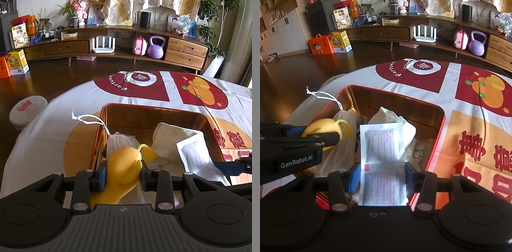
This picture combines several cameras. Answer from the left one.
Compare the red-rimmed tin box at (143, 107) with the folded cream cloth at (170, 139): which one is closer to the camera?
the folded cream cloth
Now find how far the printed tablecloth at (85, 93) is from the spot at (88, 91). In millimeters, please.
9 millimeters
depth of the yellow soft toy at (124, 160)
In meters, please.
0.126 meters
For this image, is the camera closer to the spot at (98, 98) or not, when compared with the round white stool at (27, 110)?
yes
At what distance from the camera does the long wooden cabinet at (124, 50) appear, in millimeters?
1596 millimeters
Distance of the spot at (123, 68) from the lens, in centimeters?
157.2 centimeters
